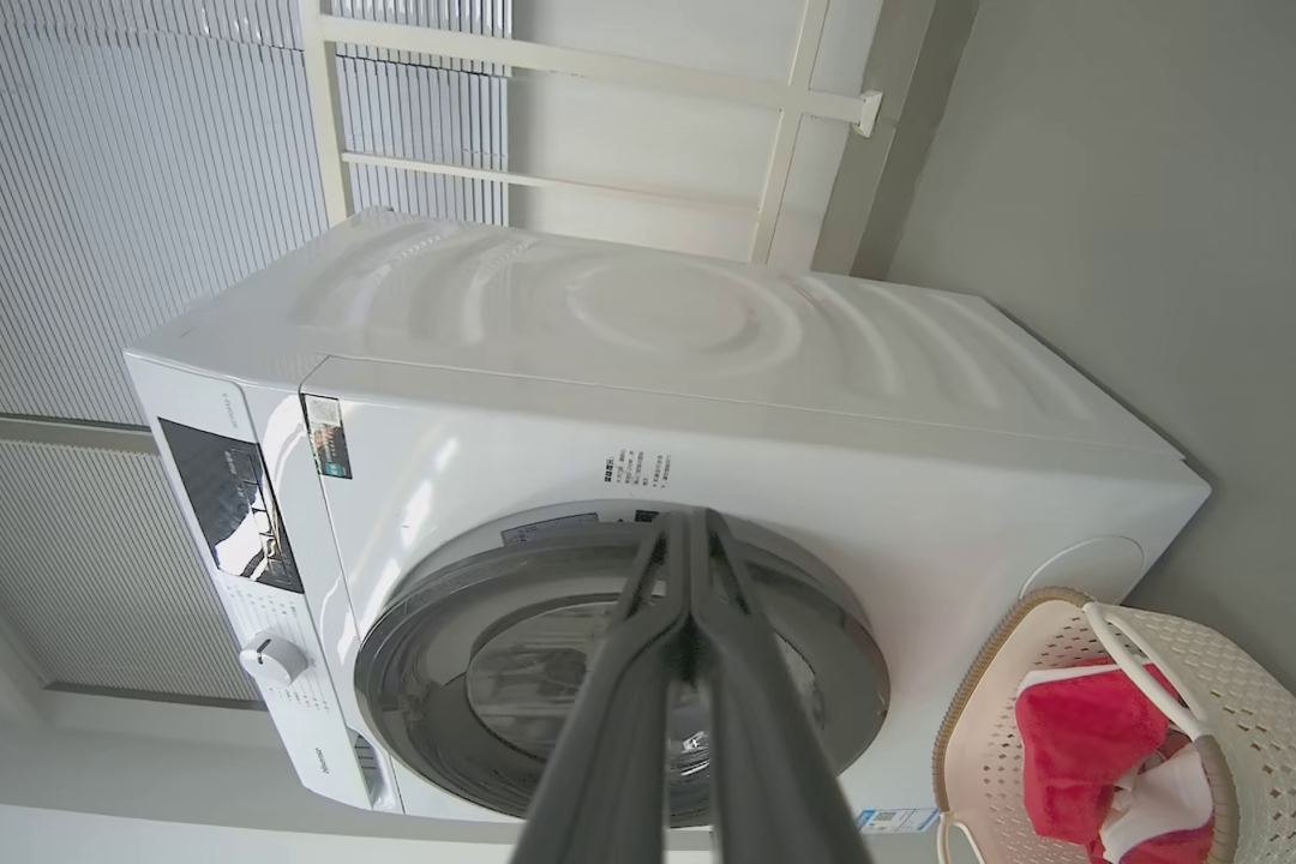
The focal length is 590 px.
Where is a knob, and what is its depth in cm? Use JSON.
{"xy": [273, 661], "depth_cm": 50.6}
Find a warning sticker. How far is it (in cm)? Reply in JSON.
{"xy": [321, 409], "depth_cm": 39.0}
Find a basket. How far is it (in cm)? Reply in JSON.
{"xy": [1276, 763], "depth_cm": 30.5}
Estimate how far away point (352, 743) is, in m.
0.583
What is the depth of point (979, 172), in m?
0.827
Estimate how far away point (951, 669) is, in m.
0.549
